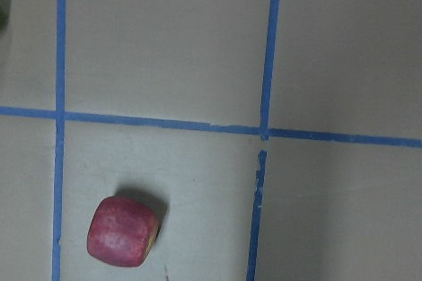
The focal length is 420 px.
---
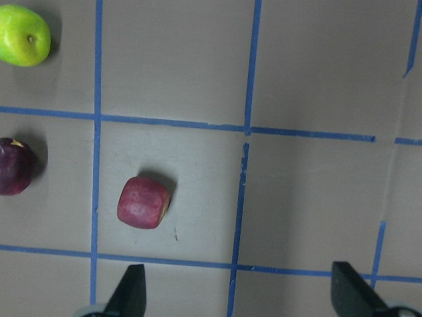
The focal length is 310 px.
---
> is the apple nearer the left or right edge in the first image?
left
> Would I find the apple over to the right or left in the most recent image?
left
